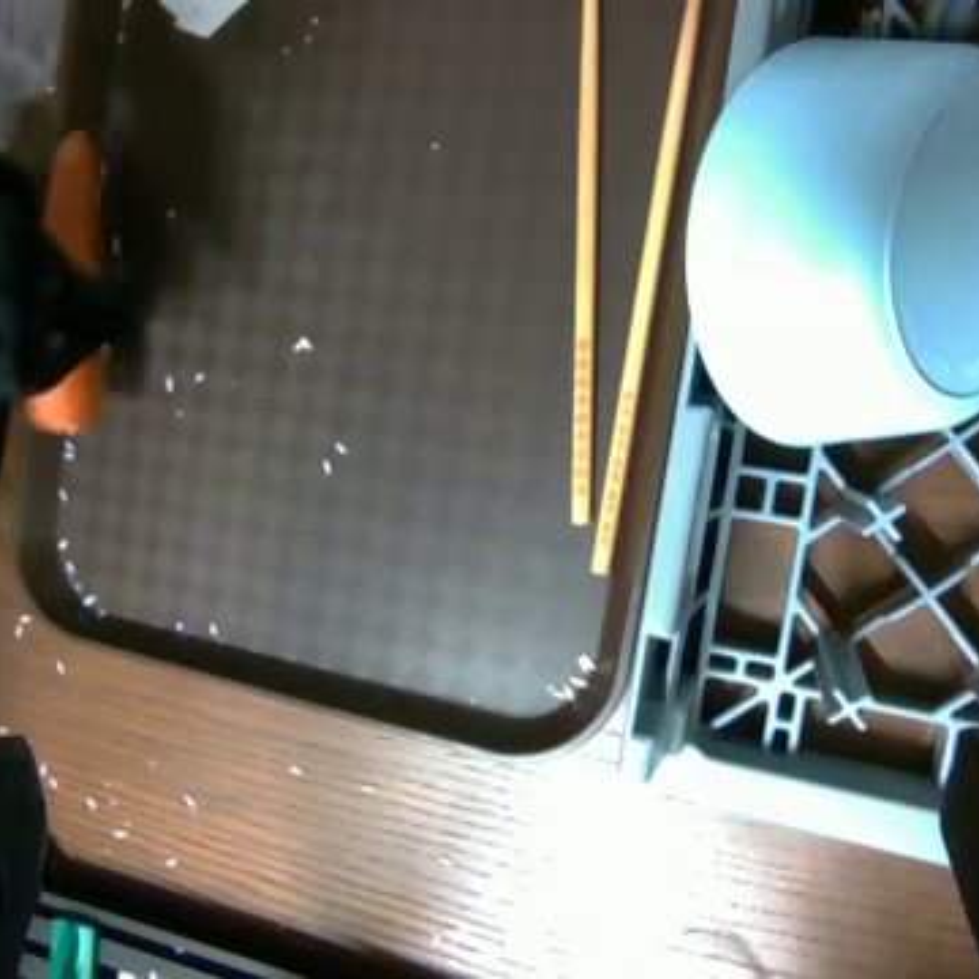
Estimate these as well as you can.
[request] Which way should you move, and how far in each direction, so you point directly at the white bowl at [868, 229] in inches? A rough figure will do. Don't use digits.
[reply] Three inches right / two inches up
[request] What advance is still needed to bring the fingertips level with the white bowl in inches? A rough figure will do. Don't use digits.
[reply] Six inches
